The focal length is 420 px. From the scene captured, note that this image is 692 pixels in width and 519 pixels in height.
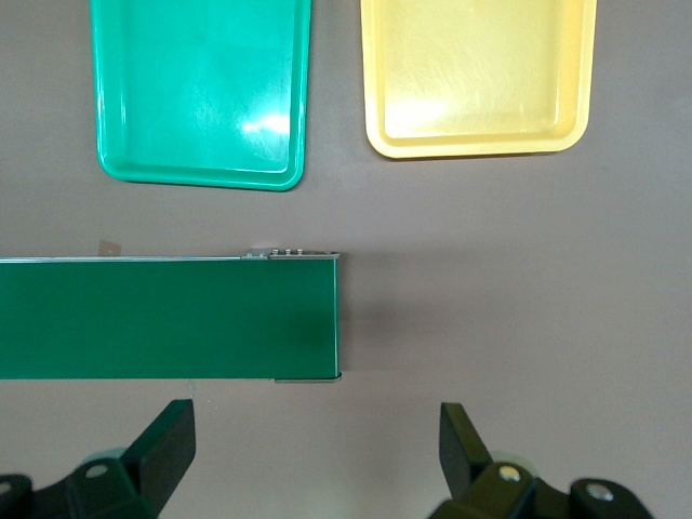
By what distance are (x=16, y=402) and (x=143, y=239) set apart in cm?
31.7

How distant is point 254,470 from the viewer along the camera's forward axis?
622 mm

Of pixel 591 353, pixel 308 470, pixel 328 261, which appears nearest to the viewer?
pixel 328 261

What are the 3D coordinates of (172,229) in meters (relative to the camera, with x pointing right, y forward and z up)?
(-0.233, 0.552, 0.042)

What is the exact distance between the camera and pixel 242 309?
498 mm

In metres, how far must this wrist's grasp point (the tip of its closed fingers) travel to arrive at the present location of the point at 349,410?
0.46

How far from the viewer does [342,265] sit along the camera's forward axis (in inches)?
22.02

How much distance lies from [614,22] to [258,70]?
0.43 meters

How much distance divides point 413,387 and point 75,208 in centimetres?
51.9

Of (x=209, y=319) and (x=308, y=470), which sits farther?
(x=308, y=470)

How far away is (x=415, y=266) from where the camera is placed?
55.9 cm

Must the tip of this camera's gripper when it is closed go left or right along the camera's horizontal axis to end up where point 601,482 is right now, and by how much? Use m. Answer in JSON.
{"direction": "right", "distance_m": 0.071}

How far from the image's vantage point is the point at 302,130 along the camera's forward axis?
51.1 cm

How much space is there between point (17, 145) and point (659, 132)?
2.679 feet

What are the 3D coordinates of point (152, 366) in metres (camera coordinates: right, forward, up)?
(-0.240, 0.510, -0.129)

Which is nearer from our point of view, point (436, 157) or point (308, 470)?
point (436, 157)

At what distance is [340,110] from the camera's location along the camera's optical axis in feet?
1.71

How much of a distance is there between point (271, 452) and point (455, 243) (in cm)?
40.3

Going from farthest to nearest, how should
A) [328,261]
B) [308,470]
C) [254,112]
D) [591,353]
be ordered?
[308,470] > [591,353] > [254,112] > [328,261]

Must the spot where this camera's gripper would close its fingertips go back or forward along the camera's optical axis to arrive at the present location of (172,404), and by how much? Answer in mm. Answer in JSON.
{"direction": "back", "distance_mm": 21}

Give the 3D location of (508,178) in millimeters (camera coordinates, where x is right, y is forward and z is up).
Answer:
(206, 536, 106)

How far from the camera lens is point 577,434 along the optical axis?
60.5cm

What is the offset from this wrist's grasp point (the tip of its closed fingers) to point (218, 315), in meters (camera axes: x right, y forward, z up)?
(-0.144, 0.336, -0.005)

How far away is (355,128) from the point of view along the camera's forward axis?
525 mm

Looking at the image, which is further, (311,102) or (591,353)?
(591,353)

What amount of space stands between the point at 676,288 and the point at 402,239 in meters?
0.38

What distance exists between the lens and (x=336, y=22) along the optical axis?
502 mm
